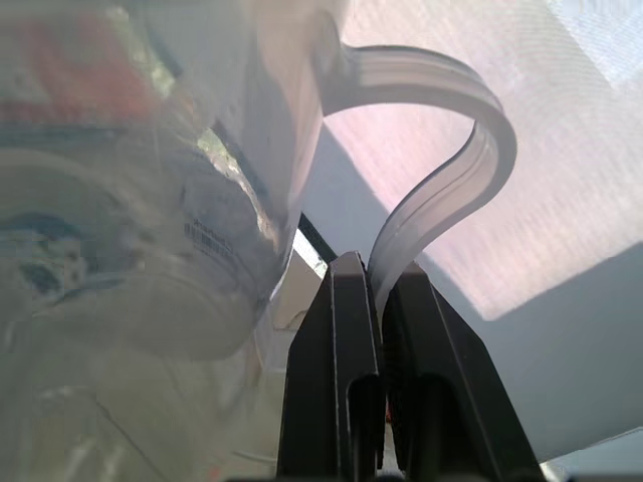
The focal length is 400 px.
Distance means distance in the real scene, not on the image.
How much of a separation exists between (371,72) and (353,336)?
0.05 meters

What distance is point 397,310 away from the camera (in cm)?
7.4

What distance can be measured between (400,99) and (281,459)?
6.4 centimetres

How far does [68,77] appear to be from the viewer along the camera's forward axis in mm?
140

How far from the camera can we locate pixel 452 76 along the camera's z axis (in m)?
0.07

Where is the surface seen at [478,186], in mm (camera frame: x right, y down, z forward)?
(30, -10, 72)

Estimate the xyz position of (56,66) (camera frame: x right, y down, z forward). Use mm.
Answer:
(-94, -63, 140)

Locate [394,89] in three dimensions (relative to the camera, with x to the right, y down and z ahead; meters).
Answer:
(0.015, -0.028, 0.073)

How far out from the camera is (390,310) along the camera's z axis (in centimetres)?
7.7

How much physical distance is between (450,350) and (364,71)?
2.07 inches

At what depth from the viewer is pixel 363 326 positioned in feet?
0.22

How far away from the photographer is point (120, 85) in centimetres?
14.2

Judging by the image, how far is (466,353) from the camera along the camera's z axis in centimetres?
6.5

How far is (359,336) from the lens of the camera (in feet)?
0.22

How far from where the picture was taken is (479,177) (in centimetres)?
7.2
